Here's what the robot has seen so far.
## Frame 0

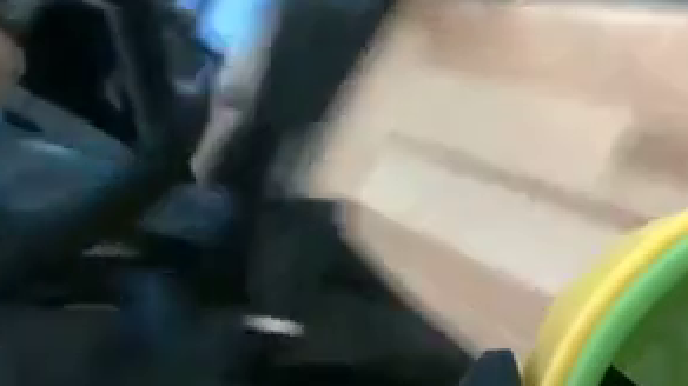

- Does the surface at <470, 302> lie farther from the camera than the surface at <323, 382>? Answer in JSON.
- {"estimate": true}
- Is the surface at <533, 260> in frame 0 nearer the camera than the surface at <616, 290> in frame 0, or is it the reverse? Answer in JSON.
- {"estimate": "surface at <616, 290> in frame 0"}
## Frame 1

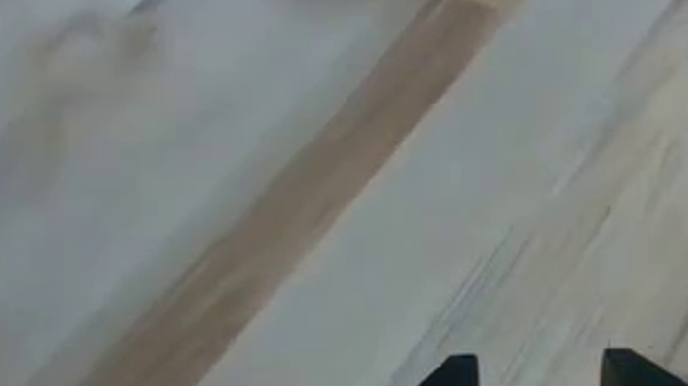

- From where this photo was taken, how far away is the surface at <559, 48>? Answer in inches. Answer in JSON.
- {"estimate_in": 9.3}
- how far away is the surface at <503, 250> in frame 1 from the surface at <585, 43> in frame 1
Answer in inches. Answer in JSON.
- {"estimate_in": 3.1}
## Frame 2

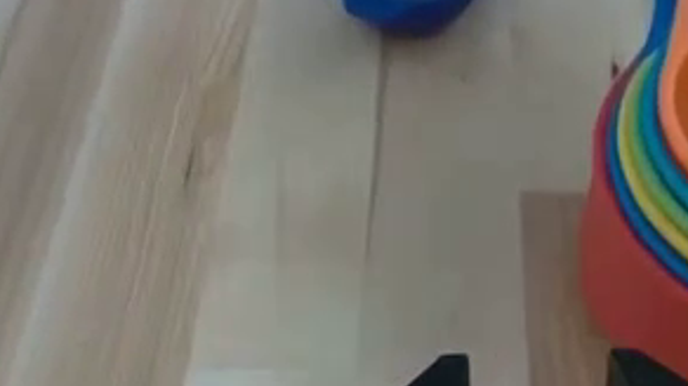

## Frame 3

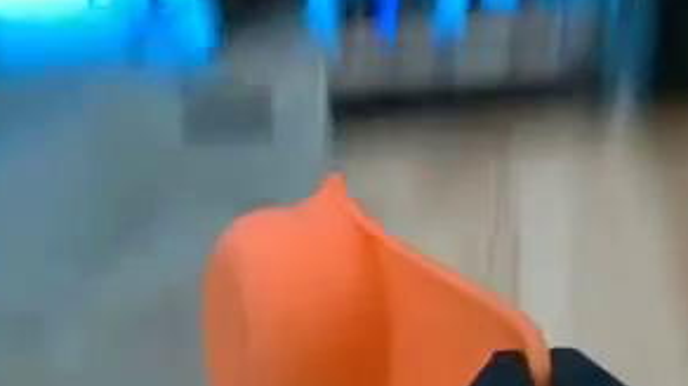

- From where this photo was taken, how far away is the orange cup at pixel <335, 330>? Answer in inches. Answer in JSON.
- {"estimate_in": 5.5}
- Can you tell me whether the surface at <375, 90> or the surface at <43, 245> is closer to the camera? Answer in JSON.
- {"estimate": "surface at <43, 245>"}
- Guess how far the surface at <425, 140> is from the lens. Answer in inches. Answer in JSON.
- {"estimate_in": 19.7}
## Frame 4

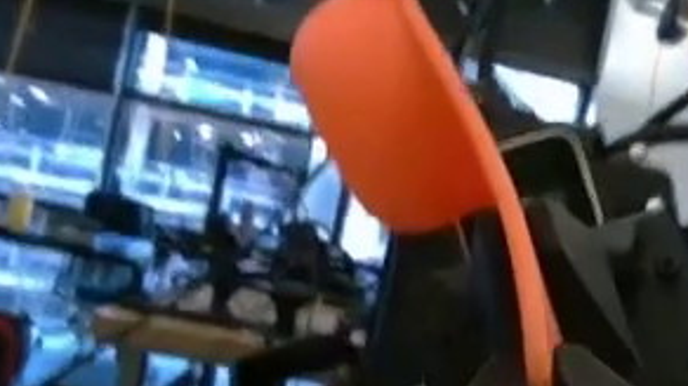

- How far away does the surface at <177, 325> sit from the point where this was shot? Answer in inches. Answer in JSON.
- {"estimate_in": 71.9}
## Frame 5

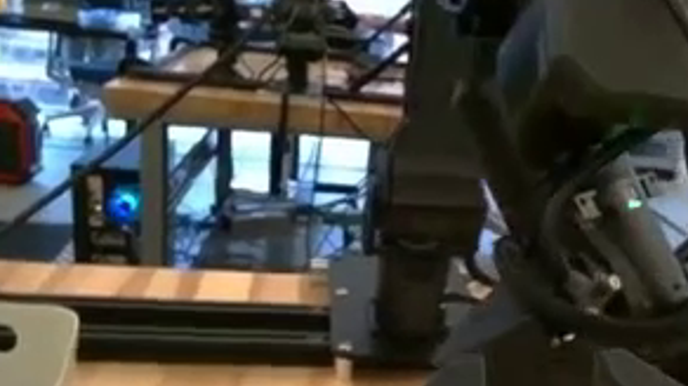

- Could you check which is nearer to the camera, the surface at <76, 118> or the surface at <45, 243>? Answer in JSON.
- {"estimate": "surface at <45, 243>"}
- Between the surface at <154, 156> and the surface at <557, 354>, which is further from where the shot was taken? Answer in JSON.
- {"estimate": "surface at <154, 156>"}
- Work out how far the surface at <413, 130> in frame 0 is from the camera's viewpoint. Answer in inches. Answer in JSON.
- {"estimate_in": 16.8}
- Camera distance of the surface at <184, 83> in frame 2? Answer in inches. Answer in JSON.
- {"estimate_in": 10.1}
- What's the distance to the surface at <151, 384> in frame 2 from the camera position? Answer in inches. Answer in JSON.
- {"estimate_in": 7.8}
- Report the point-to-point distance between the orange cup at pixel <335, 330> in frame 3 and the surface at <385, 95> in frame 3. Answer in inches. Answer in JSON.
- {"estimate_in": 15.9}
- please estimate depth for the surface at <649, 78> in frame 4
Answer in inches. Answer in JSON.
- {"estimate_in": 167.3}
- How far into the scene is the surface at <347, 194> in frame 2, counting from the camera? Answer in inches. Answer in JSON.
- {"estimate_in": 8.9}
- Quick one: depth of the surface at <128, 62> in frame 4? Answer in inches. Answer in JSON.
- {"estimate_in": 173.7}
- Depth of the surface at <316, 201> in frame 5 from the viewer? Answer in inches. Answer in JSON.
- {"estimate_in": 117.5}
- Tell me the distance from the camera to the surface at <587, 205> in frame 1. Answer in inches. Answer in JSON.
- {"estimate_in": 7.9}
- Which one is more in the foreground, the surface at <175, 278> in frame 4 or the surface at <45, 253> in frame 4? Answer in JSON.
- {"estimate": "surface at <175, 278> in frame 4"}
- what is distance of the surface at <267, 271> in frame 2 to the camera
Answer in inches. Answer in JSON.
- {"estimate_in": 8.4}
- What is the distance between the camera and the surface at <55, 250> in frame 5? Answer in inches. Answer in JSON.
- {"estimate_in": 111.5}
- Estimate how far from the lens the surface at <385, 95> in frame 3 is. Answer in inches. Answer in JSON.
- {"estimate_in": 21.0}
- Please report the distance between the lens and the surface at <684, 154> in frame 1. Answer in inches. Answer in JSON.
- {"estimate_in": 7.9}
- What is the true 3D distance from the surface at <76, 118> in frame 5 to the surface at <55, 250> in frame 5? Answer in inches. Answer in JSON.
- {"estimate_in": 48.5}
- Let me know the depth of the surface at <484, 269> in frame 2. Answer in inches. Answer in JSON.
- {"estimate_in": 8.1}
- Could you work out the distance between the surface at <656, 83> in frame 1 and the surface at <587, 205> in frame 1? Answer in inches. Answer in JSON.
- {"estimate_in": 1.9}
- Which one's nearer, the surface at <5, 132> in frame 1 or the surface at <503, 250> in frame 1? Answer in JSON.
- {"estimate": "surface at <503, 250> in frame 1"}
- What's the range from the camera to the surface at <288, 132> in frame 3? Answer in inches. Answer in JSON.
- {"estimate_in": 17.0}
